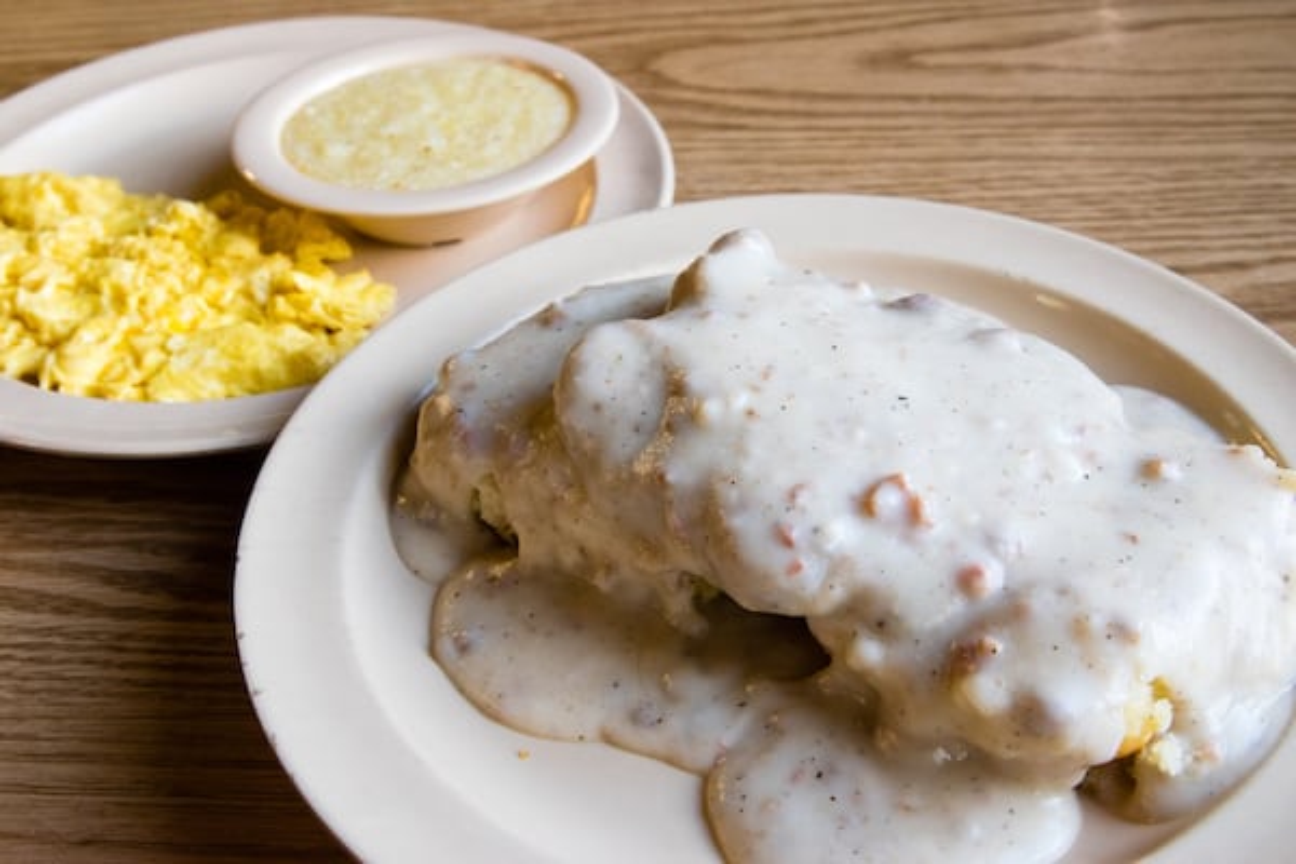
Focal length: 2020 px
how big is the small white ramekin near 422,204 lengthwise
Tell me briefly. The maximum extent of the small white ramekin near 422,204 is roughly 12 cm.
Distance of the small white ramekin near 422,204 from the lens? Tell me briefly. The estimated depth of the small white ramekin near 422,204 from the camera is 61 cm.
